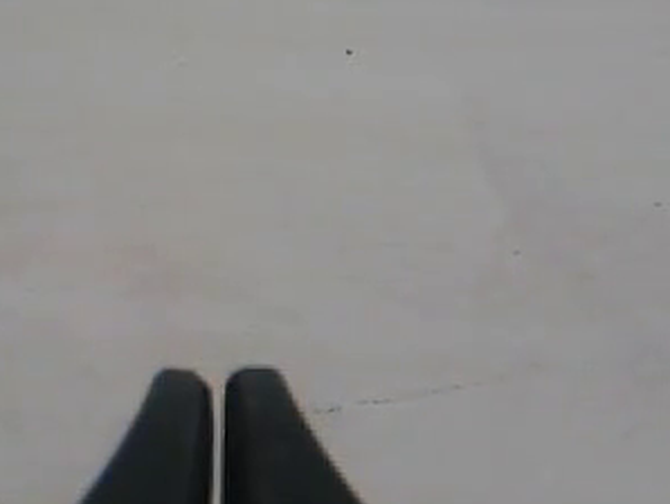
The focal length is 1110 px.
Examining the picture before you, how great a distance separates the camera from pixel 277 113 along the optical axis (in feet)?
1.492

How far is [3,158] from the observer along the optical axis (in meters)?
0.414

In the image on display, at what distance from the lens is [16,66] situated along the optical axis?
1.537 ft

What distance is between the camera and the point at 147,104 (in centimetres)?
45.2

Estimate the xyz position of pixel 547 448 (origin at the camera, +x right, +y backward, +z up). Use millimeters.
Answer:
(59, -327, -55)

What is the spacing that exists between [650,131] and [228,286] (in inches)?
7.89

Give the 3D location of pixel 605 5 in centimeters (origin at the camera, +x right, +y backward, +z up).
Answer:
(13.4, -55.6, 12.2)

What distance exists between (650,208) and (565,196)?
3.1cm

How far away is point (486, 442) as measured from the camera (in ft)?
1.070

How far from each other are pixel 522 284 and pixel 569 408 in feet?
0.180

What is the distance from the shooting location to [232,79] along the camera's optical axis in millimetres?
473

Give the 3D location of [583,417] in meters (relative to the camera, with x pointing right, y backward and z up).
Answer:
(0.071, -0.337, -0.047)

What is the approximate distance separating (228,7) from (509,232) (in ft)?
0.655

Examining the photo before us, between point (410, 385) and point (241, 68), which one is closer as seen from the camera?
point (410, 385)

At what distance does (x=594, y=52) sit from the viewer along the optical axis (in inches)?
20.26

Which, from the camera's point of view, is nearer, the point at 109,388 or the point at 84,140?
the point at 109,388

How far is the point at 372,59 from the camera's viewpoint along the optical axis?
19.53 inches

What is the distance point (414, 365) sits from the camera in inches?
13.68

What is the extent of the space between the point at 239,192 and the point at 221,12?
14.6cm

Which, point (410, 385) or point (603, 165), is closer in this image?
point (410, 385)

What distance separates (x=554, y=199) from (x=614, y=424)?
4.31 inches
